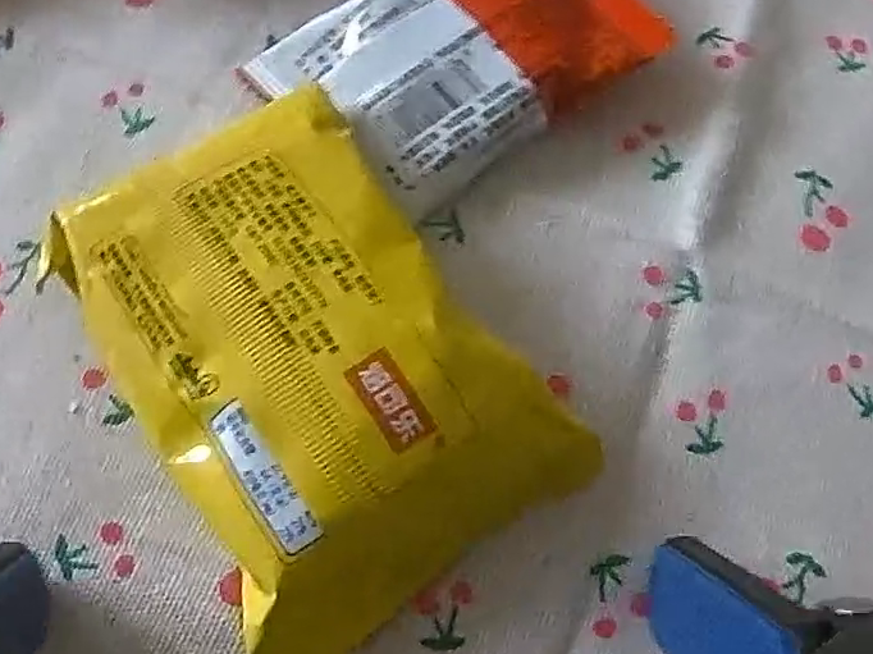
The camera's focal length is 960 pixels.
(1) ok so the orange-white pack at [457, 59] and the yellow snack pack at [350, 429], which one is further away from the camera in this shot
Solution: the orange-white pack
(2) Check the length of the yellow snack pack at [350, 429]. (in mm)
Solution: 83 mm
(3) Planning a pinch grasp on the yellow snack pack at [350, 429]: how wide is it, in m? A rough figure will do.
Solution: 0.05 m
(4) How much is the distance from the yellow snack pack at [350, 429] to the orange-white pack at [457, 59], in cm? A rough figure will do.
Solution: 8 cm
